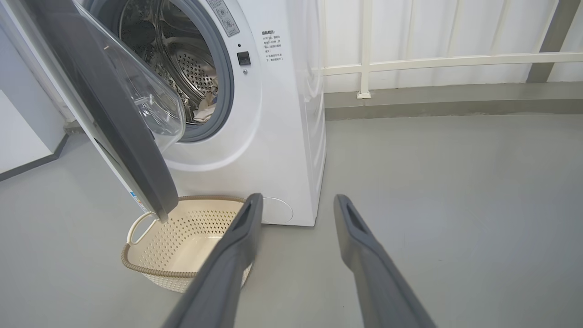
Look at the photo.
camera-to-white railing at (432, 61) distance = 40.9 inches.
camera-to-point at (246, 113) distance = 18.0 inches.
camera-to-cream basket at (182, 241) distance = 25.0 inches.
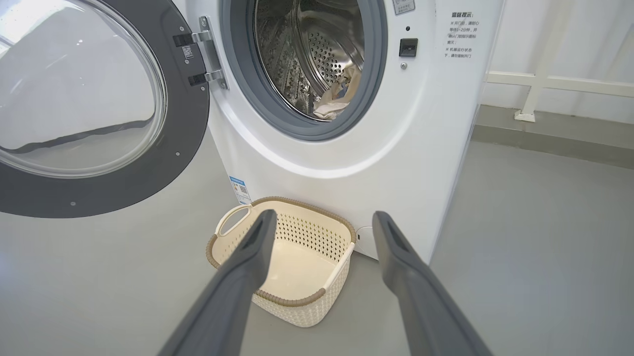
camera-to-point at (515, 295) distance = 18.6 inches.
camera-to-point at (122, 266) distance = 24.8 inches.
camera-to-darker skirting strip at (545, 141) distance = 34.3 inches.
